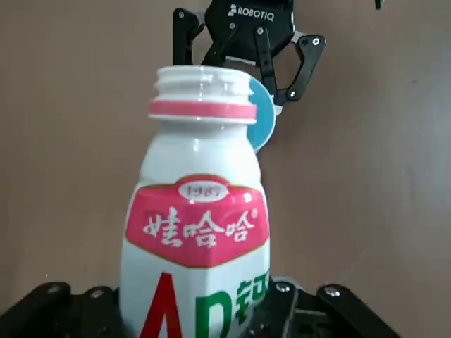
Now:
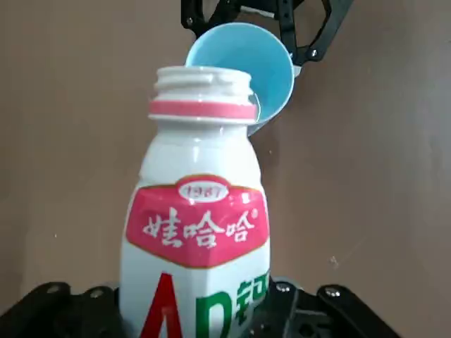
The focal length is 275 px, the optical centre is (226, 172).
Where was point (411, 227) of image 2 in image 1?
[396, 255]
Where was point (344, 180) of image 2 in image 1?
[328, 211]
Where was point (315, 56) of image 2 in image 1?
[294, 97]
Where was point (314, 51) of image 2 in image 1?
[293, 92]
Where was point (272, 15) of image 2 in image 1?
[254, 63]
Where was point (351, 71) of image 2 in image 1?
[327, 111]
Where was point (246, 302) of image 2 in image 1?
moved
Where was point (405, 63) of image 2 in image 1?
[374, 103]
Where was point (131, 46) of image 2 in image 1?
[124, 91]
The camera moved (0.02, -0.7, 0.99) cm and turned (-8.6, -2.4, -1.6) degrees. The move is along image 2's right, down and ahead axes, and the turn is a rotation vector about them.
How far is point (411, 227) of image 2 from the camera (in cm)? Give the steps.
Same point in image 1: (396, 255)
Lens distortion: small
Without the rotation = (396, 255) rotated by (8.6, 2.4, 1.6) degrees = (404, 218)
Parallax in y = 218 − 227 = -9 px, too small to triangulate
Depth by eye ≈ 26.6 cm
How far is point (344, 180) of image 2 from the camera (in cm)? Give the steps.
Same point in image 1: (328, 211)
Lens distortion: small
Without the rotation = (328, 211) rotated by (8.6, 2.4, 1.6) degrees = (340, 173)
Parallax in y = 173 − 180 = -7 px, too small to triangulate
Depth by eye ≈ 26.9 cm
